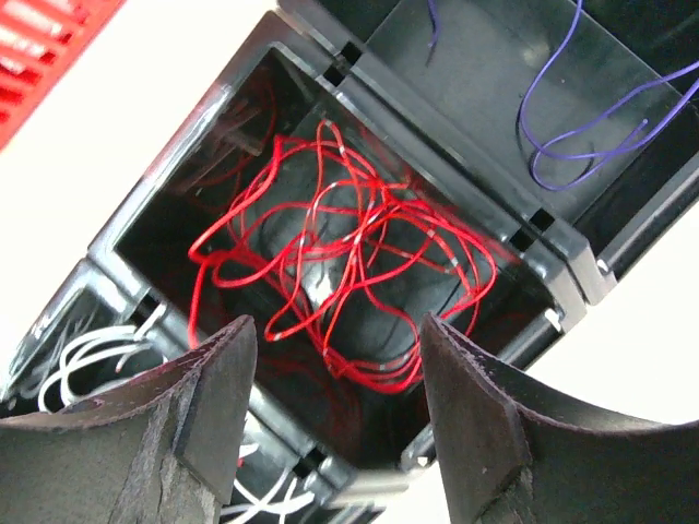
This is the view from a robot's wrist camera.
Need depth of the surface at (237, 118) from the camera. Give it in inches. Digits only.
6.8
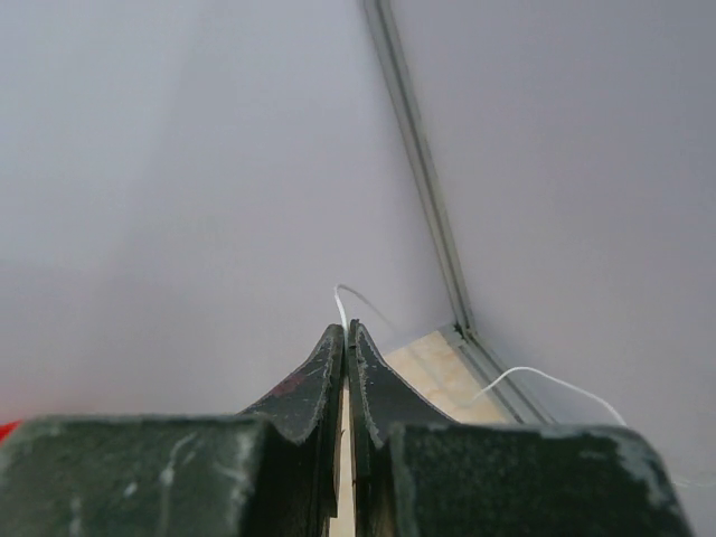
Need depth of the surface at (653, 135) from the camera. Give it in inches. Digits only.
11.4
